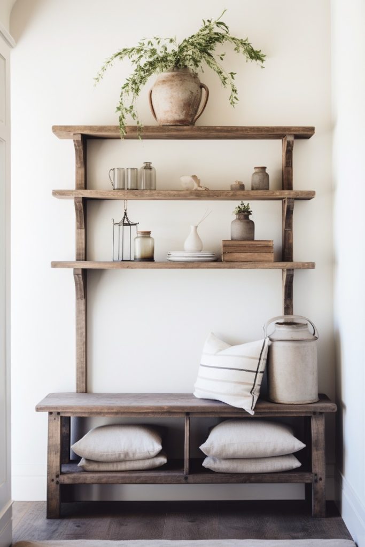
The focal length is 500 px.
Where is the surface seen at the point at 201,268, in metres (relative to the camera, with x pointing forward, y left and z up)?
(2.62, -0.10, 0.03)

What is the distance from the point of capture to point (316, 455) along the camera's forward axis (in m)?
2.56

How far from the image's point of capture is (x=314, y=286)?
2.86 m

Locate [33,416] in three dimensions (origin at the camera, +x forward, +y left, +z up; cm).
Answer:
(286, 85, -82)

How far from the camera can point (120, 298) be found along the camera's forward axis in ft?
9.43

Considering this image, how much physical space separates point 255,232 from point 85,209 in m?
0.97

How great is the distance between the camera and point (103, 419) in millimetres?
2832

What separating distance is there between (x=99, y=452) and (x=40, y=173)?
5.11ft

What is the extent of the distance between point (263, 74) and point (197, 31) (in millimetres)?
436

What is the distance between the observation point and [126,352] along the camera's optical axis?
2.87m

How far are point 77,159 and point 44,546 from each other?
1939 mm

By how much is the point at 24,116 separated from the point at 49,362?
4.61ft

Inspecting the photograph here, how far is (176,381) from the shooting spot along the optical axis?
2.86 metres

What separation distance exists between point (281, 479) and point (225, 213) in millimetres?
1440

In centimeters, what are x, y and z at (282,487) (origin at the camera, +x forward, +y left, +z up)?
(281, -56, -120)

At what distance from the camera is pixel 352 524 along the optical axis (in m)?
2.41

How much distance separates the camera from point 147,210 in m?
2.86

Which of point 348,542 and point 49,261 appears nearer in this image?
point 348,542

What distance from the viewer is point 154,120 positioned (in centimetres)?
284

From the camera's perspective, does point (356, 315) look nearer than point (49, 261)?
Yes

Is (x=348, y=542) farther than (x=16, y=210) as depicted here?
No
